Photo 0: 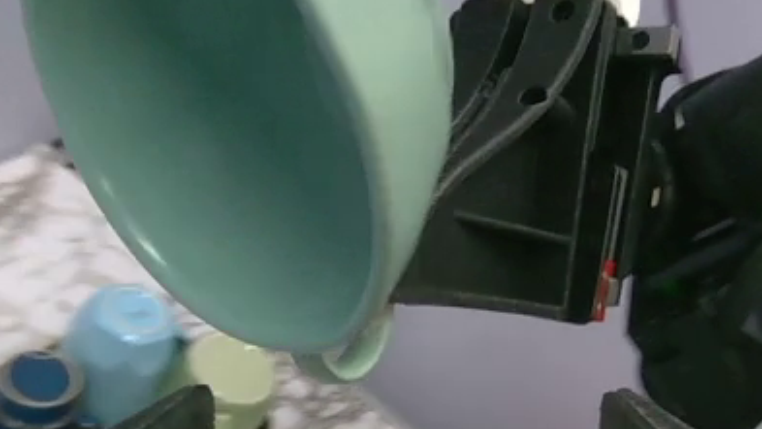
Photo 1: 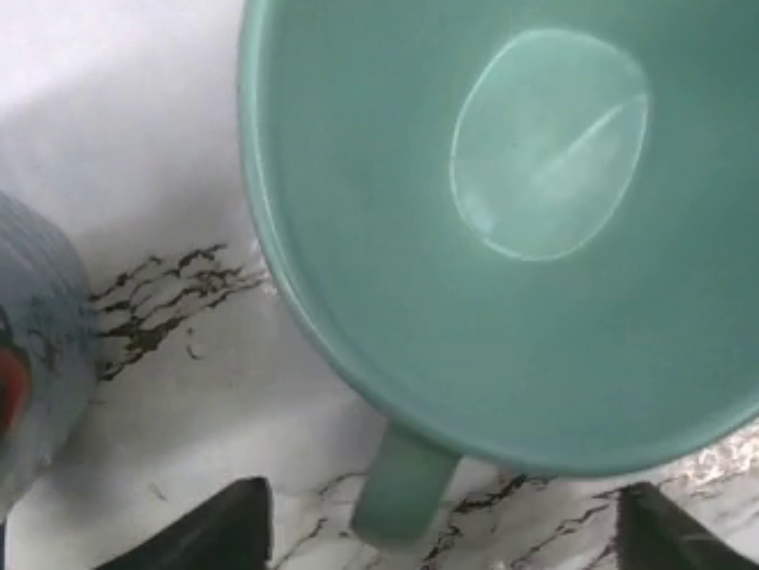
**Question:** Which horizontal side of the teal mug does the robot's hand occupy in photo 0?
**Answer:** right

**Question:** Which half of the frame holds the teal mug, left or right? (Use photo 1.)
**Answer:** right

